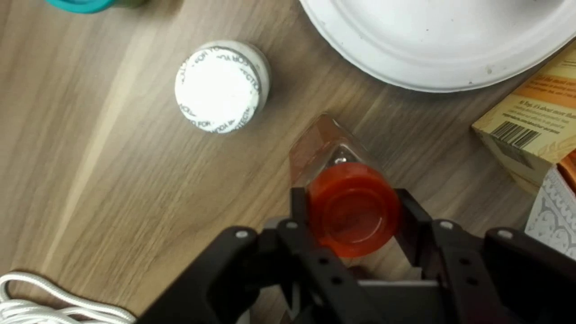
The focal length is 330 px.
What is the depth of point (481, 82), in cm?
21.5
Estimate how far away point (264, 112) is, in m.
0.241
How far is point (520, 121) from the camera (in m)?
0.210
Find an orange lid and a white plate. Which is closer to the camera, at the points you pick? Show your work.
Orange lid: pixel (354, 203), depth ≈ 14.6 cm
White plate: pixel (433, 45), depth ≈ 22.1 cm
Depths: 14.6 < 22.1
Answer: orange lid
